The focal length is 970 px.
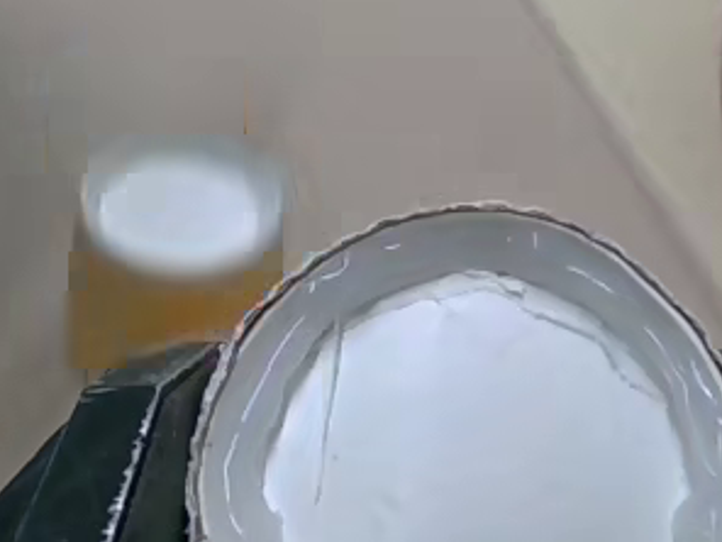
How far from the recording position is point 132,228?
9.77 inches

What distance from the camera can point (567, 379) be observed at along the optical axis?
8.5 cm

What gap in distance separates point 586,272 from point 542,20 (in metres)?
0.419

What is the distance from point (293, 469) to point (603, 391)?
28 mm

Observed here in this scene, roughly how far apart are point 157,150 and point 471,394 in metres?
0.202

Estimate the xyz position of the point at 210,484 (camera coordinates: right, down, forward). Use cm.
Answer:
(-1.2, 1.7, 7.8)

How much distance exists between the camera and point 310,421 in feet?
0.272

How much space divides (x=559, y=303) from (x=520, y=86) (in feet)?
1.218

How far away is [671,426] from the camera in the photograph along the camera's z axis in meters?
0.081

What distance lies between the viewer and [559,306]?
0.088 metres

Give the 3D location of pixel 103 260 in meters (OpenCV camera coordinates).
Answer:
(-0.065, -0.003, 0.247)

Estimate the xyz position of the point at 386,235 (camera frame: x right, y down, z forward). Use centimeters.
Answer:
(0.3, -0.3, 9.7)

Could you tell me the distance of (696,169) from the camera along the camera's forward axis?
16.76 inches

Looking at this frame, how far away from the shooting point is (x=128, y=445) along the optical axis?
74mm

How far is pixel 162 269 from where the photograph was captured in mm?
242

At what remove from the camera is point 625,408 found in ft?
0.270
